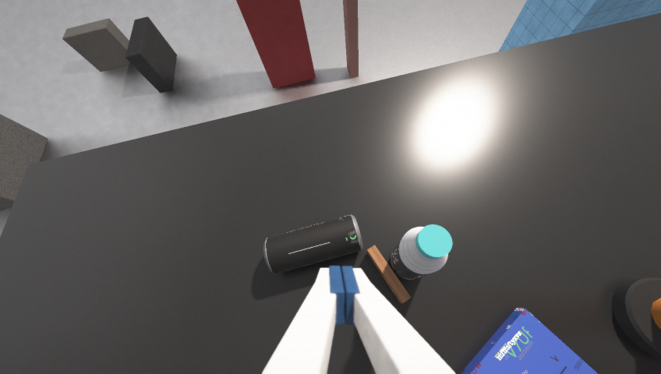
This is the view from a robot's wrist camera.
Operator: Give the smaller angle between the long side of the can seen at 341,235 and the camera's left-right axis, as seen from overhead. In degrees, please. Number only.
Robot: 14
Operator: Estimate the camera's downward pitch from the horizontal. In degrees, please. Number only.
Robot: 65
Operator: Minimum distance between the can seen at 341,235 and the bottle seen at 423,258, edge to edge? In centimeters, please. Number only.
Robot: 4
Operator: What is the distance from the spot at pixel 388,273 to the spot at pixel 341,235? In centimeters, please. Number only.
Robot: 8
